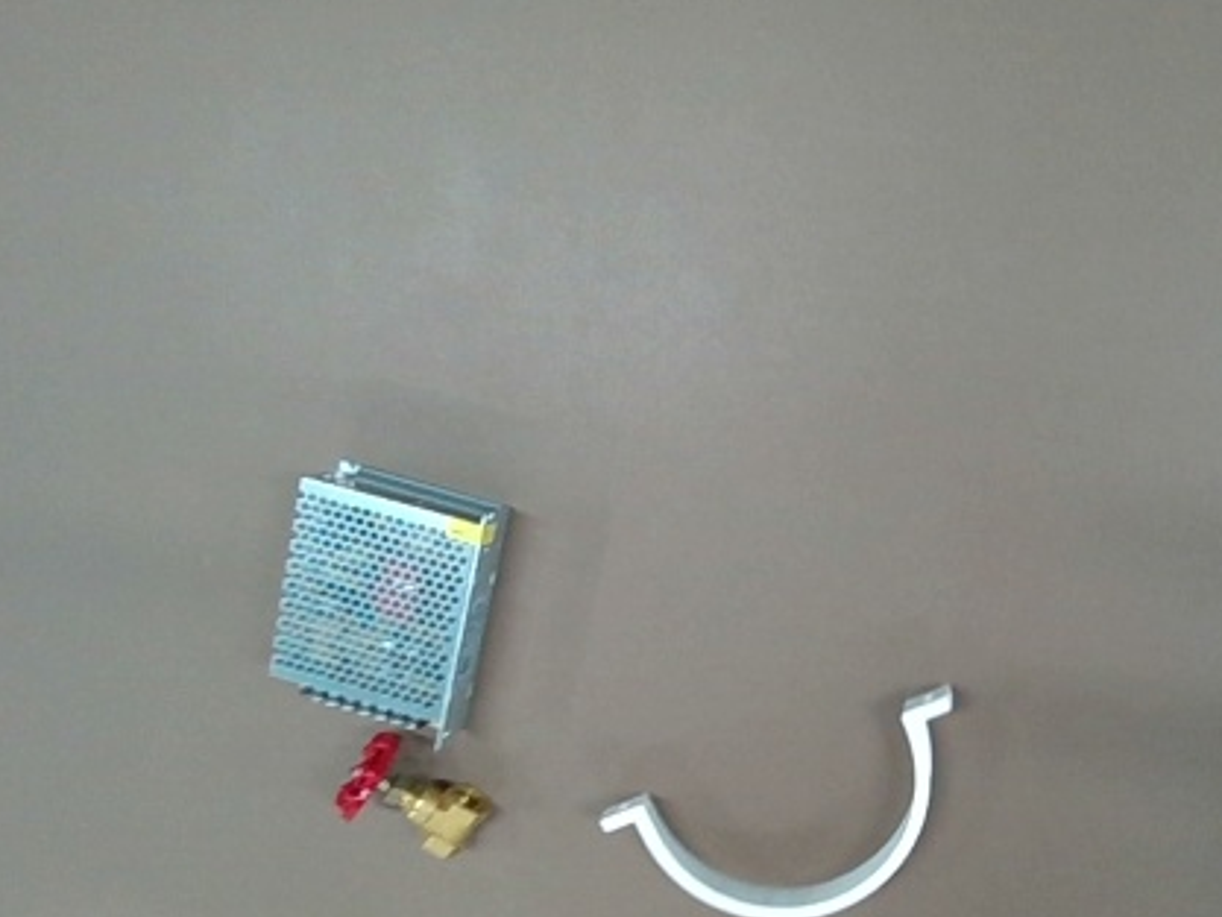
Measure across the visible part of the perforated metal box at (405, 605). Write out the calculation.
Real span ~ 10.6 cm
Endpoints: (285, 580), (486, 622)
Apparent span = sqrt((486 - 285)**2 + (622 - 580)**2) = 205 px
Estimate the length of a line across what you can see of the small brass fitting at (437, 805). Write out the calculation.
Real span ~ 4.8 cm
Endpoints: (410, 778), (470, 838)
Apparent span = sqrt((470 - 410)**2 + (838 - 778)**2) = 85 px
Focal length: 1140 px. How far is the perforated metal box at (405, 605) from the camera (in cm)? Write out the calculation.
Distance from the camera = focal length * real span / apparent span = 1140 * 10.6 / 205 = 58.9 cm
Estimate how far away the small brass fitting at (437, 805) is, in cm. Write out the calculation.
Distance from the camera = focal length * real span / apparent span = 1140 * 4.8 / 85 = 64.4 cm
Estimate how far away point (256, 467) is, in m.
0.617
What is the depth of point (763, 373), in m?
0.578
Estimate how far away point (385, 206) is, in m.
0.583
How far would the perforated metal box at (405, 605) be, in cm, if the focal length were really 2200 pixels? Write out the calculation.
Distance from the camera = focal length * real span / apparent span = 2200 * 10.6 / 205 = 113.8 cm
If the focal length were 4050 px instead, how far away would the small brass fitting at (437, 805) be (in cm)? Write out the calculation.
Distance from the camera = focal length * real span / apparent span = 4050 * 4.8 / 85 = 228.7 cm
